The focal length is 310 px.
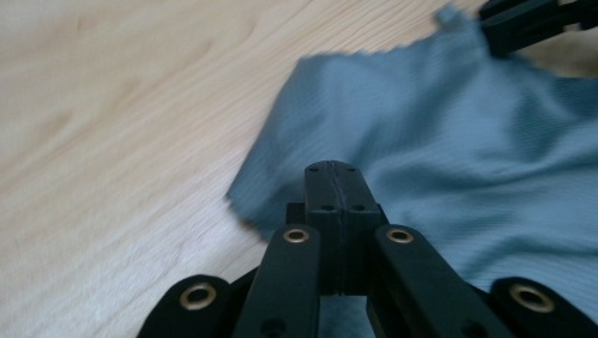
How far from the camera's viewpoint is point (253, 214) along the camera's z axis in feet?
0.377

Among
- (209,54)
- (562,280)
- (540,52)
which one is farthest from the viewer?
(540,52)

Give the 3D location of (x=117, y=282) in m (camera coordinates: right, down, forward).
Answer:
(-0.066, 0.042, 0.112)

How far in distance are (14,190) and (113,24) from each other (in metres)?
0.112

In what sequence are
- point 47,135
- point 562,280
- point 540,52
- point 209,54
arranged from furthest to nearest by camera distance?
point 540,52
point 209,54
point 47,135
point 562,280

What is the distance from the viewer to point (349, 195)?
8.6 cm

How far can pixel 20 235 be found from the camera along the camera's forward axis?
0.117 m

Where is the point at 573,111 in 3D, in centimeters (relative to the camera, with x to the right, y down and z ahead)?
(14.8, -3.1, 16.3)

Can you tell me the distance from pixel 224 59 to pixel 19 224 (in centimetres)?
12.2

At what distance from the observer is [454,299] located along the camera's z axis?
5.2 centimetres

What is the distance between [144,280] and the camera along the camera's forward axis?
4.44 inches

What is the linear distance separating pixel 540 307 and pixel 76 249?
142 millimetres

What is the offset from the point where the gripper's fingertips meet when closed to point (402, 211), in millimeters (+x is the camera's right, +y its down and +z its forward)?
(30, 10, 6)

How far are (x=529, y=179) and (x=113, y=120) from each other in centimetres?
20.1

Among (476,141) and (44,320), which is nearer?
(44,320)

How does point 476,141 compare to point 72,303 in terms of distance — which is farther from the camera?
point 476,141

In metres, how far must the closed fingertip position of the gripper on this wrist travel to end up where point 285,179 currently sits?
0.016

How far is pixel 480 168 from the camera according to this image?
0.426 feet

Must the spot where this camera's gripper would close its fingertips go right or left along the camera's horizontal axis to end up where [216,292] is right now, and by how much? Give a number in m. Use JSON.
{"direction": "left", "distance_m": 0.026}

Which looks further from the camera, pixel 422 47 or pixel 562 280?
pixel 422 47

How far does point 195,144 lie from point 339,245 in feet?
0.306

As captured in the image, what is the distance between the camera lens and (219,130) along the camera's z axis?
14.9cm

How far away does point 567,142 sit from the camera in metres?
0.145

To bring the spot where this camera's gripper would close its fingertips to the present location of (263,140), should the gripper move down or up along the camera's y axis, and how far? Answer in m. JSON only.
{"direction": "up", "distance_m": 0.019}

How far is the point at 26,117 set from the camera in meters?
0.144

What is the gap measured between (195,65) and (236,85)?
2.8 centimetres

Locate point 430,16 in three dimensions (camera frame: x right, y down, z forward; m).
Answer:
(0.092, -0.106, 0.210)
